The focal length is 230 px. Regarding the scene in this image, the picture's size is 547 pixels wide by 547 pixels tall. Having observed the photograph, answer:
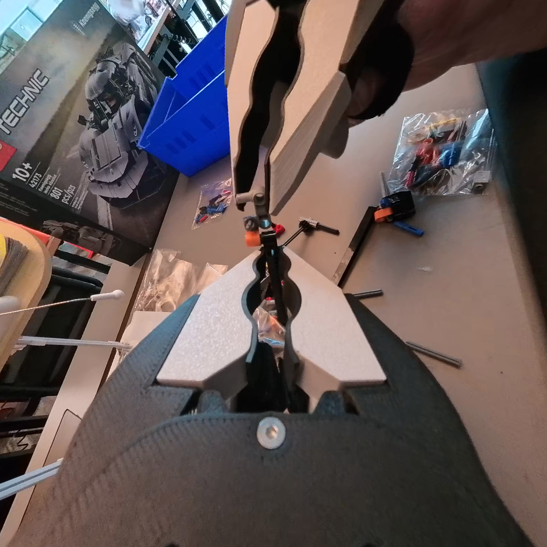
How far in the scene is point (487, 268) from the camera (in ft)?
0.515

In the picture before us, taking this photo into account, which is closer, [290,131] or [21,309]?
[290,131]

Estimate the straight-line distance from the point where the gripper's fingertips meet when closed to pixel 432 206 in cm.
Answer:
14.5

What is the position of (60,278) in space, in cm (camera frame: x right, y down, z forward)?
(-92.7, 2.0, 100.0)

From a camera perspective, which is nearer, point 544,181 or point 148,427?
point 148,427

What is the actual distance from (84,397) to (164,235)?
0.312m

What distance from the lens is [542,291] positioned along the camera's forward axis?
13.2cm

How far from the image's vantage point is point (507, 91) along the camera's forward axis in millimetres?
173

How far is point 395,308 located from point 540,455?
10.0 cm

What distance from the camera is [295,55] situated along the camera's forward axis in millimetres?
127

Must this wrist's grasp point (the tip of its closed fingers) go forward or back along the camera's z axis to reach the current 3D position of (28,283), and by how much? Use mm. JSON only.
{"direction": "forward", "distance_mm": 54}

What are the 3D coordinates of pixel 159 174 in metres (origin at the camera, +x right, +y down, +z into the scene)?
(-0.240, -0.208, 0.482)

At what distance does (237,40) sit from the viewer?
12.3cm

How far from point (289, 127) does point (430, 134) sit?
0.612ft

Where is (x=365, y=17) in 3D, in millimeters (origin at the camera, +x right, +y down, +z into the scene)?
(35, -97, 87)

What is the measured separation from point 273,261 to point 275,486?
4.01 inches

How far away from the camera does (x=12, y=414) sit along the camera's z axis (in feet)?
4.786

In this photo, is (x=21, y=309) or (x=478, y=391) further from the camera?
(x=21, y=309)

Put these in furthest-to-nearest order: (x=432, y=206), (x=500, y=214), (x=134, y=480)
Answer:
(x=432, y=206) → (x=500, y=214) → (x=134, y=480)

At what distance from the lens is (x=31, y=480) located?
9.65 inches

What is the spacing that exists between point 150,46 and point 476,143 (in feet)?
8.760

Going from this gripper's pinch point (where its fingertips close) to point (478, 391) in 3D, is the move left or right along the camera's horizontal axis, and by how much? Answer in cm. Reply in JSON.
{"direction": "right", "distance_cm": 12.3}

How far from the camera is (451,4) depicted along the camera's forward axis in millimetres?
113

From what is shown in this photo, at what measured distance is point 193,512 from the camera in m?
0.039

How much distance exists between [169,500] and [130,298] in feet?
1.533

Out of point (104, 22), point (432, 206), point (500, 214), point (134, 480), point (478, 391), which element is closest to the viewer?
point (134, 480)

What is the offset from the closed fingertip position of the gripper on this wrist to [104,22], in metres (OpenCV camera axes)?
(-0.305, -0.435, 0.261)
